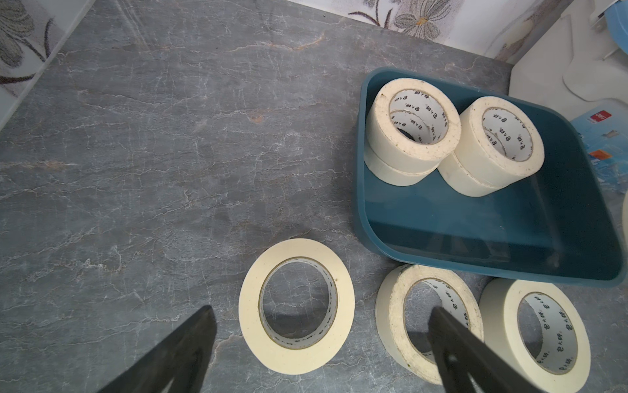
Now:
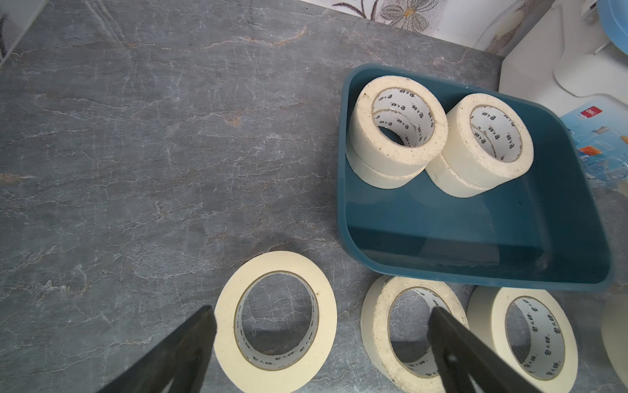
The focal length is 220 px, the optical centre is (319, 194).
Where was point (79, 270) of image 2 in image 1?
[115, 250]
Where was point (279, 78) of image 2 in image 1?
[298, 80]
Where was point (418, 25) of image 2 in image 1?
[429, 33]
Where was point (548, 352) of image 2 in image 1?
[560, 348]
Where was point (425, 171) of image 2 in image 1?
[437, 170]
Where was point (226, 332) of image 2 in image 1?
[252, 311]
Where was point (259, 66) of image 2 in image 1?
[280, 69]
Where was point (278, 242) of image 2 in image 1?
[297, 232]
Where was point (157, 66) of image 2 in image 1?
[187, 67]
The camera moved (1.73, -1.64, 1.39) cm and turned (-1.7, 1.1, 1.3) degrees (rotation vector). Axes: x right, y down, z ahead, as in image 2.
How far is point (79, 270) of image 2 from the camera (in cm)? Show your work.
In image 1: (115, 250)
Lens distortion: small
Without the rotation = (115, 250) rotated by (1.7, -1.1, -1.3) degrees = (110, 249)
Disparity in x = 110 − 79 = 31 px
Pixels from centre = 110 − 319 = -209 px
Depth = (focal length × move right − pixels from centre × move ahead) / disparity = (220 × 1.73 − (-209) × 1.39) / 31 = (380.6 − (-290.51)) / 31 = 671.11 / 31 = 21.6 cm
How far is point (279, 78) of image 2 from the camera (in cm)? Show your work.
In image 1: (298, 80)
Lens distortion: small, but non-square pixels can throw off triangulation
Depth by eye ≈ 34.4 cm
